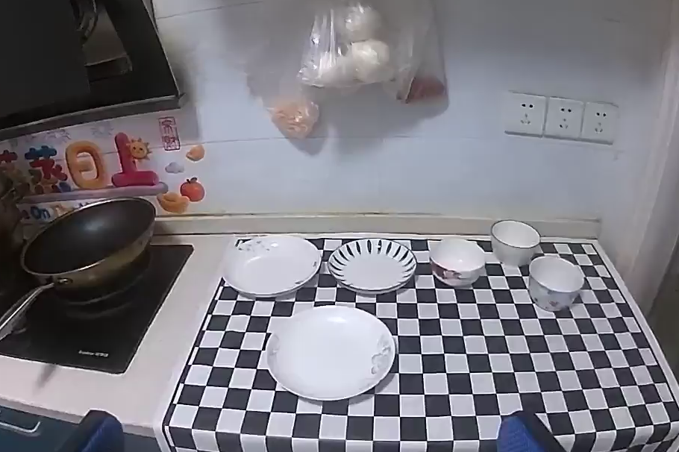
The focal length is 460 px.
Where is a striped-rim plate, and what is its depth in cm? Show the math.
Location: (372, 265)
Opposite edges: (327, 267), (415, 267)
Size in the image = 415 − 327 = 88 px
True size ≈ 18.4 cm
Distance = focal length × true size / size in the image = 460 × 18.4 / 88 = 96.2 cm
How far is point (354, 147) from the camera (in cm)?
94.0
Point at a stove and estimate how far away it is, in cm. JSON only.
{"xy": [59, 314], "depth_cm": 89.5}
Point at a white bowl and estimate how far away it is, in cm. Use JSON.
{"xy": [514, 241], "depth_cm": 92.8}
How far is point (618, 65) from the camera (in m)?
0.716
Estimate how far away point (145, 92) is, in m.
0.823
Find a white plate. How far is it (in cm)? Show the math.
Location: (331, 353)
Opposite edges: (264, 358), (396, 348)
Size in the image = √((396 − 264)² + (358 − 348)²) = 132 px
True size ≈ 21.7 cm
Distance = focal length × true size / size in the image = 460 × 21.7 / 132 = 75.6 cm
